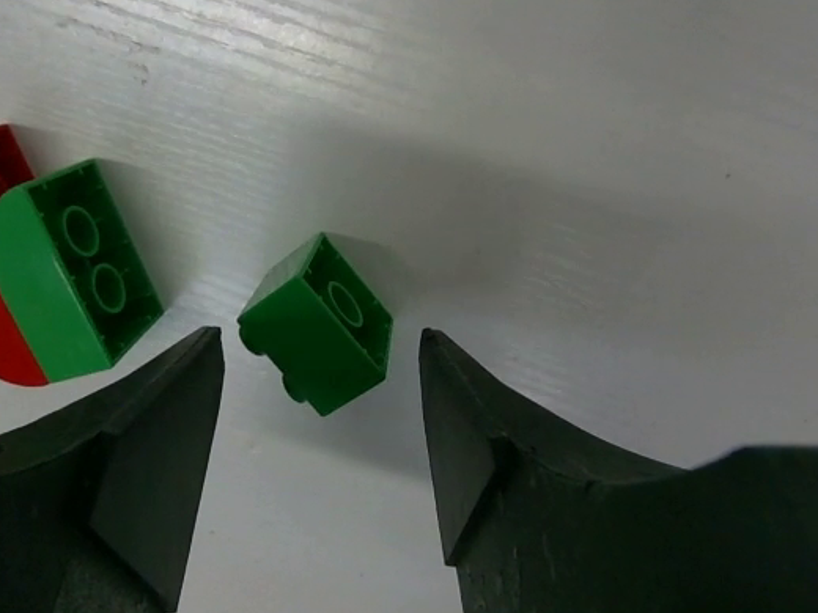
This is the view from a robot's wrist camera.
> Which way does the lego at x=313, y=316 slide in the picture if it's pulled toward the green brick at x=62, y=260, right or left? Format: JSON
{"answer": "left"}
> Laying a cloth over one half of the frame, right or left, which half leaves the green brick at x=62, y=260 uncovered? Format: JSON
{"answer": "right"}
